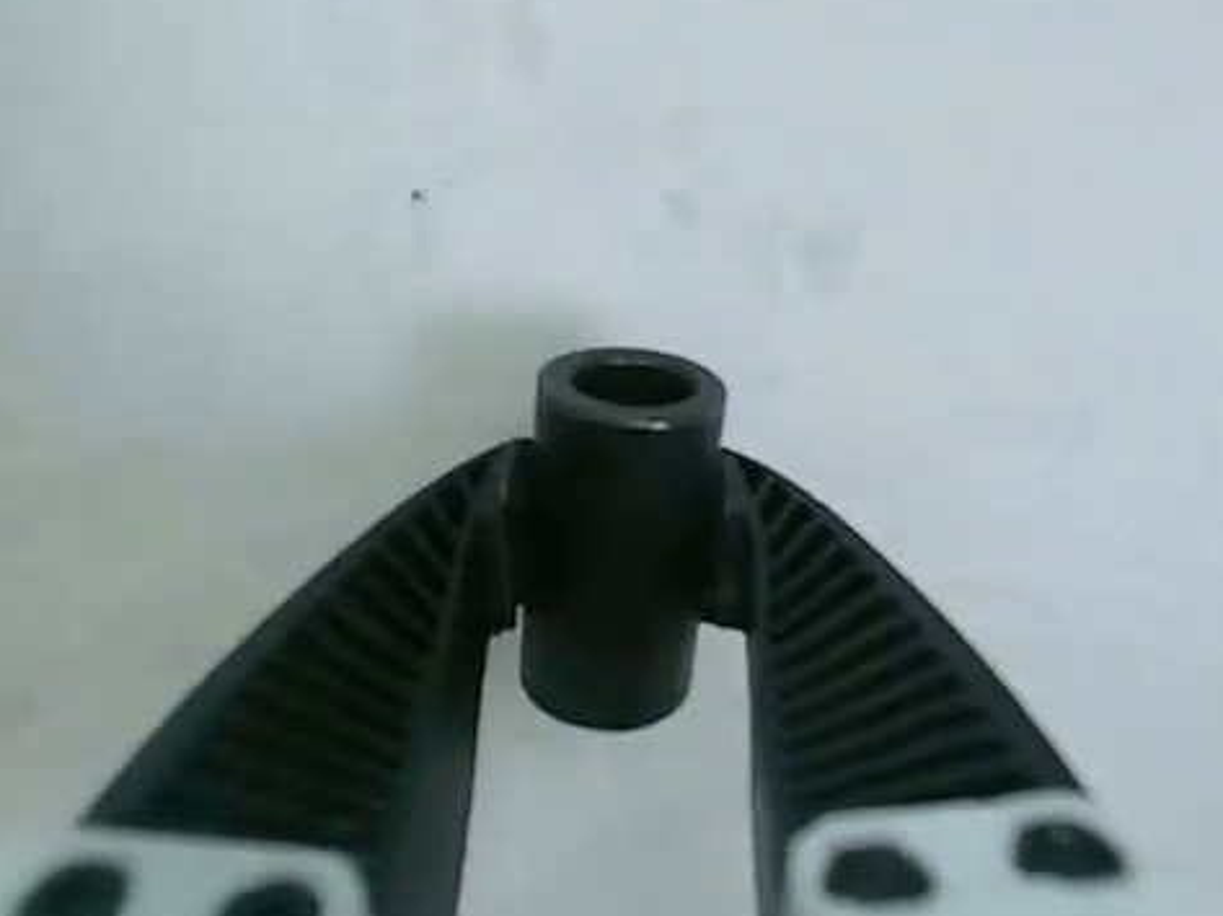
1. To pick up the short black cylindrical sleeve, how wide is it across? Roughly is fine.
2 cm
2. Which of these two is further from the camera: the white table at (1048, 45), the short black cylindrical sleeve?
the white table
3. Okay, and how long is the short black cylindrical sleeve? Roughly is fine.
4 cm
